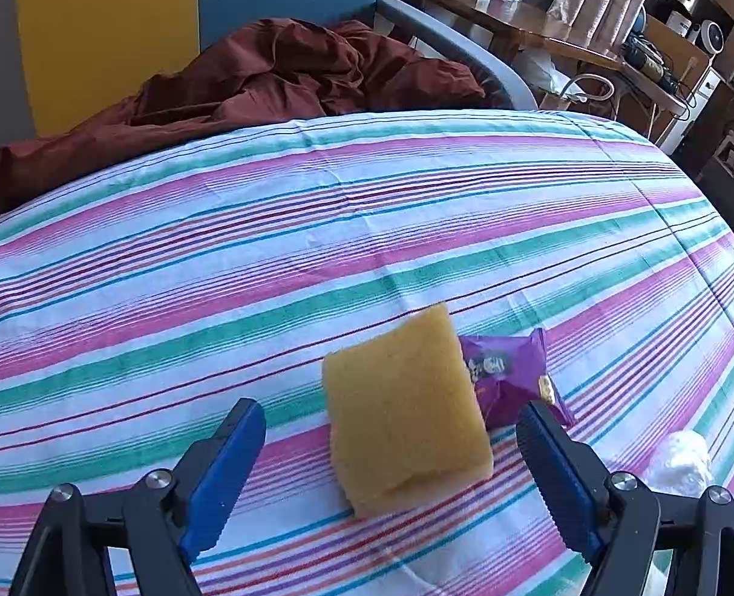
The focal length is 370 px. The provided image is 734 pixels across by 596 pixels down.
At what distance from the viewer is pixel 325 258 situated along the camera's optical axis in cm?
20.6

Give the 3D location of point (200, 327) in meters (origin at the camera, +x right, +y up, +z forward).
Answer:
(-0.083, -0.014, 0.172)

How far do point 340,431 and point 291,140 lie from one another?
21.8cm

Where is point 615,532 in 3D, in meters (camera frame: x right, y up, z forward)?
(0.050, -0.049, 0.052)

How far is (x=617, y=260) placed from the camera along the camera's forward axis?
24.9 cm

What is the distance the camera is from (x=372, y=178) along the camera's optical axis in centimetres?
24.8

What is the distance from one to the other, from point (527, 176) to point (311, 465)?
275 mm

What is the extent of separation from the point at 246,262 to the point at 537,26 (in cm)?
92.4

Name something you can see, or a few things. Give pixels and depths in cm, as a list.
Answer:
- purple packet (514, 374): 15.3 cm
- yellow sponge (408, 413): 12.3 cm
- dark red blanket (284, 71): 38.1 cm
- striped cloth (211, 265): 19.2 cm

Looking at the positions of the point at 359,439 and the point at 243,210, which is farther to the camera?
the point at 243,210

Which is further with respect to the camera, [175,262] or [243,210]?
[243,210]

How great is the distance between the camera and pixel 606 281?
0.761ft

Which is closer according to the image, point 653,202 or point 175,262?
point 175,262

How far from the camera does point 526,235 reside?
0.242 meters

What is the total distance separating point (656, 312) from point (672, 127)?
6.454 feet

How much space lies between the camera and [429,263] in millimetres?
216

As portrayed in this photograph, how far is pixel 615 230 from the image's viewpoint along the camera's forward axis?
0.888 ft

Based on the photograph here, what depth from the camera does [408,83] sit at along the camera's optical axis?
16.87 inches
